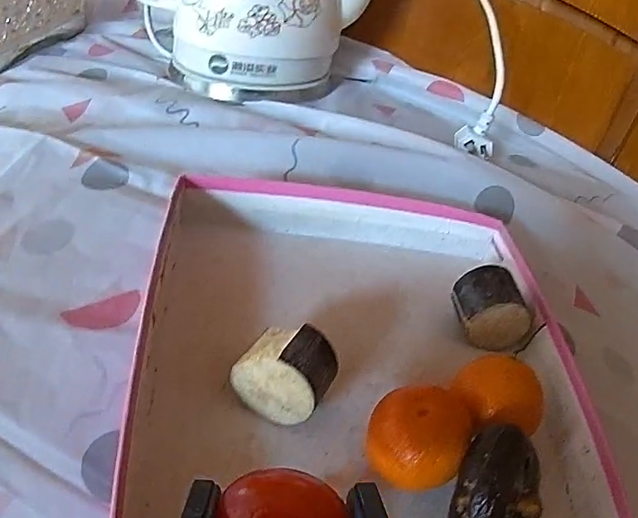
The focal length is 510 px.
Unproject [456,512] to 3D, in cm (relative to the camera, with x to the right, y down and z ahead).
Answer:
(4.7, 8.0, 14.7)

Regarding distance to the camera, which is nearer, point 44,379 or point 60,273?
point 44,379

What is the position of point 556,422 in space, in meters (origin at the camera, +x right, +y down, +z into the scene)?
(0.111, 0.070, 0.208)

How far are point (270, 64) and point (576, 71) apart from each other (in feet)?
0.97

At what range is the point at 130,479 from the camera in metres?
0.14

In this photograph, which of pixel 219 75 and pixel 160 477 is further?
pixel 219 75

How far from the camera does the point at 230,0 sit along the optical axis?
36.1 centimetres

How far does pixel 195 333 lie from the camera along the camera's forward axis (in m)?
0.21

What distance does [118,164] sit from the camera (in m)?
0.30

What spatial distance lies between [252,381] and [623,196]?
43.4cm

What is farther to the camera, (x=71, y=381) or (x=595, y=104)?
(x=595, y=104)

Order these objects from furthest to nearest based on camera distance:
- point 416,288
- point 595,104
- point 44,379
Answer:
point 595,104 → point 416,288 → point 44,379

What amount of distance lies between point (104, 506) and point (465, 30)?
0.50 metres

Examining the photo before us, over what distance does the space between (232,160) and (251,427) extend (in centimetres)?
19.4

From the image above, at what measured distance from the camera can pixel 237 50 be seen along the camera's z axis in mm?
386

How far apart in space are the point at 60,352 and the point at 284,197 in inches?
5.37

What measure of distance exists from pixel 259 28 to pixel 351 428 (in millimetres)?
314

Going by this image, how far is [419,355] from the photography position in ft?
0.75

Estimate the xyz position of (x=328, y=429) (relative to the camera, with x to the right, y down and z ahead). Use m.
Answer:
(0.004, 0.065, 0.188)

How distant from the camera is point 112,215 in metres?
0.27

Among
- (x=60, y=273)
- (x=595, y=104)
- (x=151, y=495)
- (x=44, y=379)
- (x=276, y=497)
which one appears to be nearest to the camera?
(x=276, y=497)

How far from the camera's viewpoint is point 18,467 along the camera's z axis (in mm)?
148

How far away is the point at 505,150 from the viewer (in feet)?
1.51
